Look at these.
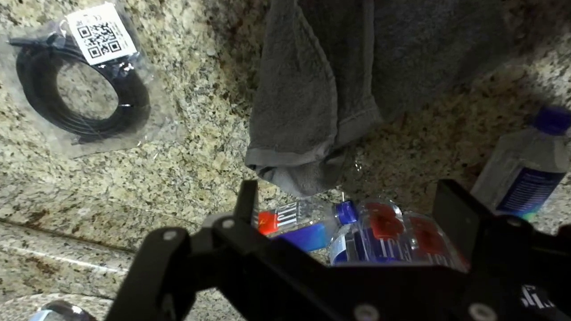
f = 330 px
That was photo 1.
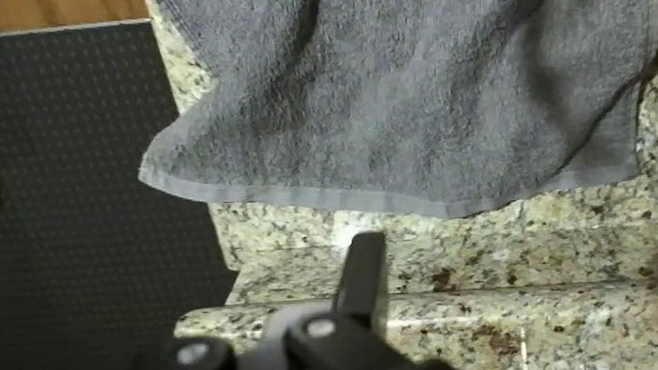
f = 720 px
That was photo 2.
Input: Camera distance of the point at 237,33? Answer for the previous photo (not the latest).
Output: ~35.0 cm
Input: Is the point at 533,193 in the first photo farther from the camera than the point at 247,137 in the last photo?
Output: No
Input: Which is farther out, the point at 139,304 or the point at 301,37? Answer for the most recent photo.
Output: The point at 139,304
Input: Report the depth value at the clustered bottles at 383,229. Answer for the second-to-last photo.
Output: ~41.7 cm
